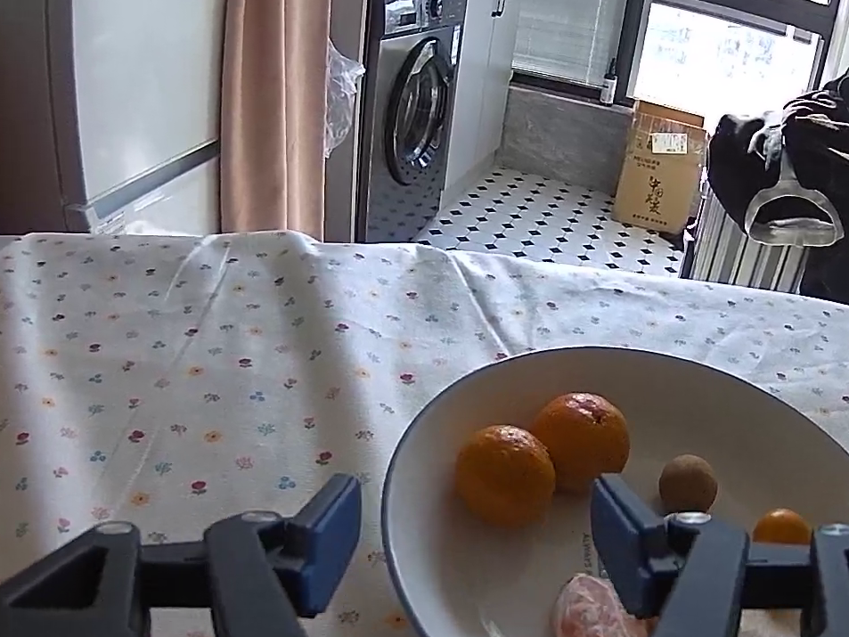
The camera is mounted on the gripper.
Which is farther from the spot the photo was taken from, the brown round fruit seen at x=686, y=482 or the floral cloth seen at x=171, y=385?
That's the floral cloth.
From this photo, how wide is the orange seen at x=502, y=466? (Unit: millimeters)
Roughly 37 millimeters.
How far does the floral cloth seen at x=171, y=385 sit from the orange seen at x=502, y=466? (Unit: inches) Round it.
About 7 inches apart.
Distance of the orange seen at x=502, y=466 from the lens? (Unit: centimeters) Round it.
Approximately 23 centimeters.
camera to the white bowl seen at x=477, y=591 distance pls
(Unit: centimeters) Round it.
It's roughly 22 centimeters from the lens.
